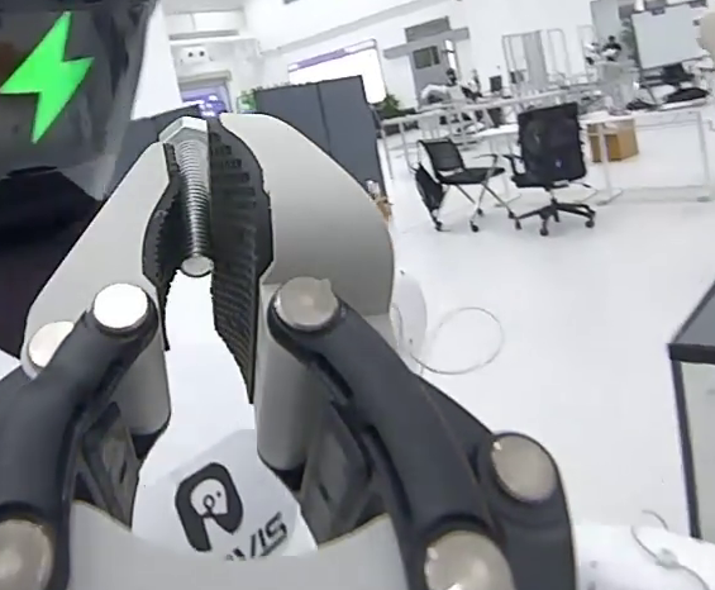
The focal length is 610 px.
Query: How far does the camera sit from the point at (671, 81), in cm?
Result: 600.6
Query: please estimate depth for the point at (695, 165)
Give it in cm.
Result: 535.5
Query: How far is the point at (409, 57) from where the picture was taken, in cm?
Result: 707.6
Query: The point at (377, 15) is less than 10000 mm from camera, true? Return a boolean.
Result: True
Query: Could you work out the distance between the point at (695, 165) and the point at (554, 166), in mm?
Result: 1616
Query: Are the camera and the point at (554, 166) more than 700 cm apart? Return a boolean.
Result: False
